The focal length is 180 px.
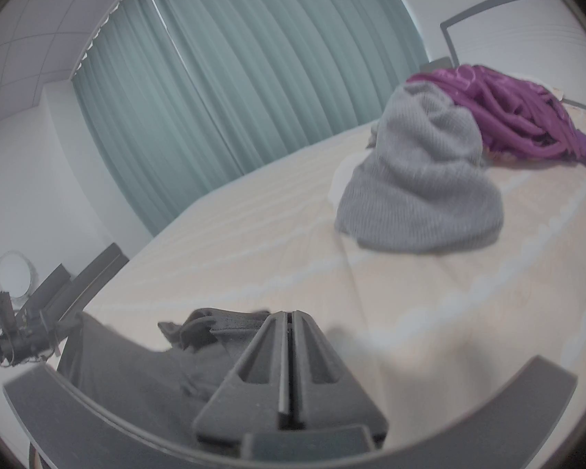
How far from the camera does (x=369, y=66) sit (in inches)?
34.82

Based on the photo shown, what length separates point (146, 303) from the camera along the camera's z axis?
0.26 meters

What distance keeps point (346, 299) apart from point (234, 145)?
57.97 inches

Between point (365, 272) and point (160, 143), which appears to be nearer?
point (365, 272)

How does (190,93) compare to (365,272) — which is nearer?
(365,272)

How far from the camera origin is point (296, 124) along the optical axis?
116.0cm

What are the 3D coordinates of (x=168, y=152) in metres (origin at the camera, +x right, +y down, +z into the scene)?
(-1.180, -0.762, 1.359)

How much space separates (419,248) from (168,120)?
1.89m

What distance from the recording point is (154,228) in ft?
6.40

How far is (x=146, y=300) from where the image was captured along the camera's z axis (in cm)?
26.7

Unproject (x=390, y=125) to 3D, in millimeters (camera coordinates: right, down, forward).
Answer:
(89, -97, 132)

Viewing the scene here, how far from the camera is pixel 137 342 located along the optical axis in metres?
0.18

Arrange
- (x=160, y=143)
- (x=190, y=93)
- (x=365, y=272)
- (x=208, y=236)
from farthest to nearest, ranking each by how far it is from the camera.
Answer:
(x=160, y=143)
(x=190, y=93)
(x=208, y=236)
(x=365, y=272)

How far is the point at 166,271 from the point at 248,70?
54.74 inches

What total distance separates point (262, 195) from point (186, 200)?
158.8 cm

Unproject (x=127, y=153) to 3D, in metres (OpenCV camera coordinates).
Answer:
(-1.800, -0.857, 1.350)

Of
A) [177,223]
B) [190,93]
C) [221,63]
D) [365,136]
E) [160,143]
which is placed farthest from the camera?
[160,143]

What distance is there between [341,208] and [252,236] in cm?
16.3

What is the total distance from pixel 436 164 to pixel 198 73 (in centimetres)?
168.4

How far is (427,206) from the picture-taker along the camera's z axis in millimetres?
119

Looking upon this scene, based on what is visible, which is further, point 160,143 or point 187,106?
point 160,143

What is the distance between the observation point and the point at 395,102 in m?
0.13

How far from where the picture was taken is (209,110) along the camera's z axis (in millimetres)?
1128
